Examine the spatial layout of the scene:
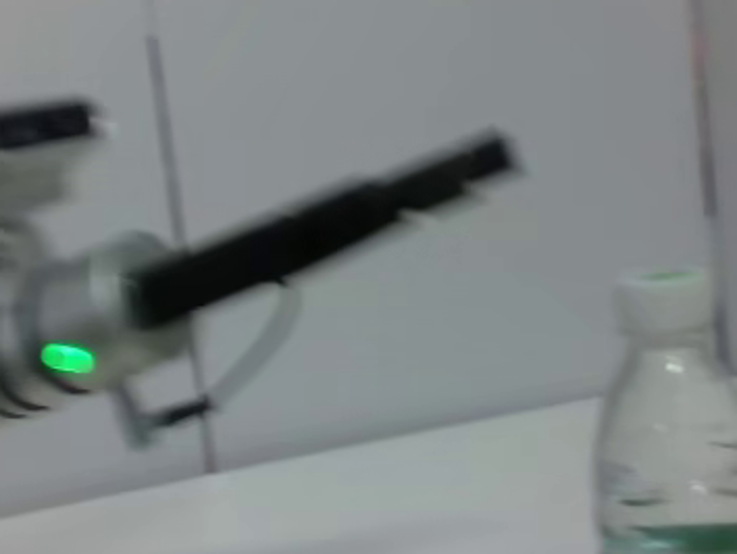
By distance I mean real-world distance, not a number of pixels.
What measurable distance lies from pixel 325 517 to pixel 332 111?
28.5cm

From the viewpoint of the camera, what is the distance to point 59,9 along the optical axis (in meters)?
0.823

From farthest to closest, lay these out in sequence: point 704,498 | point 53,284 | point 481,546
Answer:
point 481,546 → point 53,284 → point 704,498

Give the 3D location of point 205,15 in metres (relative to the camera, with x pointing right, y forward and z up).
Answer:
(-0.110, 0.847, 0.177)

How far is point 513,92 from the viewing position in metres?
0.911

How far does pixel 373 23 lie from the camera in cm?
87.7

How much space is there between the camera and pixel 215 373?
35.06 inches

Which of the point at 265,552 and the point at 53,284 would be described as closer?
the point at 53,284

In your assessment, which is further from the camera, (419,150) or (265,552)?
(419,150)

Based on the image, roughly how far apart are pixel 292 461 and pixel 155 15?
0.323m

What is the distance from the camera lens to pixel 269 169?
874mm

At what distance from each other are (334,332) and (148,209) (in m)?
0.160

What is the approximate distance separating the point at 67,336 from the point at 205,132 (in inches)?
14.64

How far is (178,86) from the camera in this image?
0.849 meters

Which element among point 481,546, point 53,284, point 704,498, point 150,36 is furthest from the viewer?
point 150,36

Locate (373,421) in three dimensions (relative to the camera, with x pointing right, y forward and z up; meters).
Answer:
(0.004, 0.924, -0.106)

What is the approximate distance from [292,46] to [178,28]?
7.9cm

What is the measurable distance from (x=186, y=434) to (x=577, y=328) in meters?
0.302

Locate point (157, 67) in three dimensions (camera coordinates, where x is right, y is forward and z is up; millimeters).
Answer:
(-142, 844, 141)

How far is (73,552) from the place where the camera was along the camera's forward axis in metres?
0.759

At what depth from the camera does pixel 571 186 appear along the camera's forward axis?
93.4 cm

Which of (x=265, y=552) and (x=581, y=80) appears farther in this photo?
(x=581, y=80)

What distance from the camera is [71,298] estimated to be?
0.508 meters
